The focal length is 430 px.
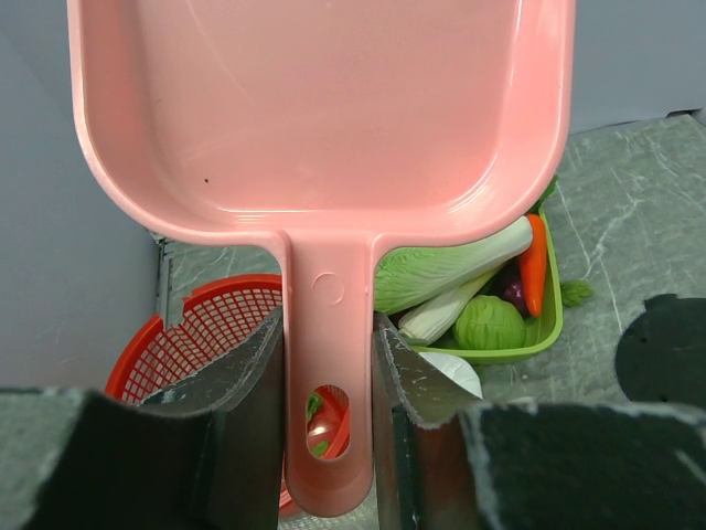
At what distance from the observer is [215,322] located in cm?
51.1

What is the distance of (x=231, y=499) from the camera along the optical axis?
0.235 ft

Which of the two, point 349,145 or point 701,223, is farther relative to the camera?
point 701,223

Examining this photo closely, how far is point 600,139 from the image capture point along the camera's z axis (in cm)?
88.8

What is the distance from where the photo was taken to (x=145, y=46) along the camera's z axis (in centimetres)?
13.7

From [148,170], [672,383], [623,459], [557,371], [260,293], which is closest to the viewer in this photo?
[623,459]

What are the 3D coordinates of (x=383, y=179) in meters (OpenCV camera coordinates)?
(0.011, -0.030, 0.146)

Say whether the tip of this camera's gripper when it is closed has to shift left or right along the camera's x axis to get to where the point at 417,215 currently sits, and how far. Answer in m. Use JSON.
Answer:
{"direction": "right", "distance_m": 0.028}

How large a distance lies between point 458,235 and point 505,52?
6.5 cm

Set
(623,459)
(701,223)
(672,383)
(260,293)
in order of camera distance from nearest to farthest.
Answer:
1. (623,459)
2. (672,383)
3. (260,293)
4. (701,223)

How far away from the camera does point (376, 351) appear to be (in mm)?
103

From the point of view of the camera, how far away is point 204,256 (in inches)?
32.15

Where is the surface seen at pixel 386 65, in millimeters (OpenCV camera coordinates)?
(11, -65, 139)

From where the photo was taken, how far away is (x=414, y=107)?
0.142 m

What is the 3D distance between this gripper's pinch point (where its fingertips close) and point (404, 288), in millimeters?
402

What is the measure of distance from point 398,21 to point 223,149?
7.0 cm

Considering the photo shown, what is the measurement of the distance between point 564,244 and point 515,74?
2.207 feet

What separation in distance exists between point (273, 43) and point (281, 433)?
11.8cm

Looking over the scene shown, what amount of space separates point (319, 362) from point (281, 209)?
0.054 meters

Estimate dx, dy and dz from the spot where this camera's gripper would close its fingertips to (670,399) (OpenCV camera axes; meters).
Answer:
(0.137, 0.036, 0.027)

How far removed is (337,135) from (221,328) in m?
0.428

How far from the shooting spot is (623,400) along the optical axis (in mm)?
566

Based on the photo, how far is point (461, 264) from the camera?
55.3 centimetres

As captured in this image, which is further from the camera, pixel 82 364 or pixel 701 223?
pixel 701 223

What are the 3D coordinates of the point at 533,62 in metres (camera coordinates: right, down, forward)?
(0.057, -0.064, 0.133)

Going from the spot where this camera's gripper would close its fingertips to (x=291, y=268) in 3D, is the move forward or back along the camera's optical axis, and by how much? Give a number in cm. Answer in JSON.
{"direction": "back", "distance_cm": 2.4}

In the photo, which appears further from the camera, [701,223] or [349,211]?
[701,223]
